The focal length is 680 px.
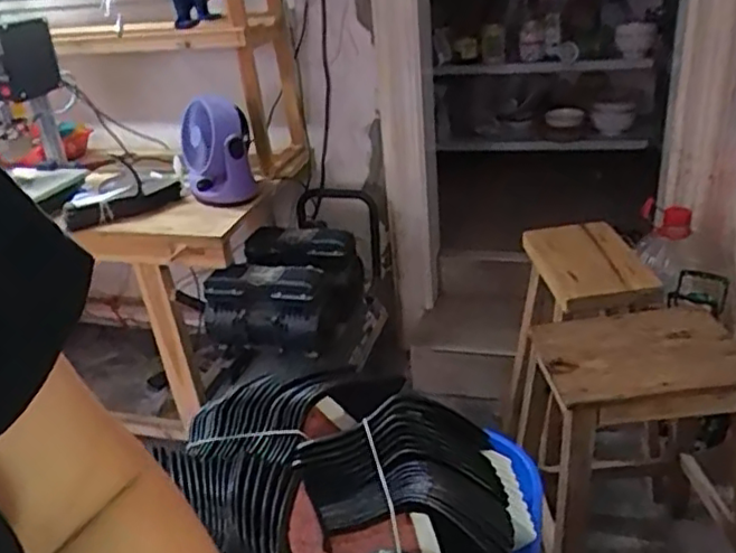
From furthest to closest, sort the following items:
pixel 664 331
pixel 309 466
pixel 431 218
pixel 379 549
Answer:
1. pixel 431 218
2. pixel 664 331
3. pixel 309 466
4. pixel 379 549

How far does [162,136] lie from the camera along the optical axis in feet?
6.541

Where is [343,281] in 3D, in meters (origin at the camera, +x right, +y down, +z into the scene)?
(-0.059, 0.012, 1.693)

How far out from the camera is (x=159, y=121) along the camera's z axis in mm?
1992

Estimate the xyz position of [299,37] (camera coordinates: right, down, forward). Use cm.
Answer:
(-20.1, -69.8, 200.1)

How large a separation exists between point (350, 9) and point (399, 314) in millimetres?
926

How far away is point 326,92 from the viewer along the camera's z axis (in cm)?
215.5

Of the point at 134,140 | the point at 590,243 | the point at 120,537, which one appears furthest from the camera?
the point at 134,140

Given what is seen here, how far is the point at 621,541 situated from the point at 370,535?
1.030 meters

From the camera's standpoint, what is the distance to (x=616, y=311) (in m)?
1.311

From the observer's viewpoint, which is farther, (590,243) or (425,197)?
(425,197)

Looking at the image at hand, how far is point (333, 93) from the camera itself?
211.0 centimetres

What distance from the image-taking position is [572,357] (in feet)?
3.769

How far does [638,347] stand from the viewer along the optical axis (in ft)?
3.859

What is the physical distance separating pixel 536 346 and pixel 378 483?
1.886 feet

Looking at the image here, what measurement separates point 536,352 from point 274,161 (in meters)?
1.005

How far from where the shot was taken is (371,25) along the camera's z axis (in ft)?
6.567

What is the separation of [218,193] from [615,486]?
117.6 cm

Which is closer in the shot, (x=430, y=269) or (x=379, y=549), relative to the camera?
(x=379, y=549)

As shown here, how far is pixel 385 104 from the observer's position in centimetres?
209.3

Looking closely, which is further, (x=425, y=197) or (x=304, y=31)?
(x=425, y=197)

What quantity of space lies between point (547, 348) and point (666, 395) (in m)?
0.225

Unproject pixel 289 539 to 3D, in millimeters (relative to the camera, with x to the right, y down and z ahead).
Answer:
(-73, 243, 634)
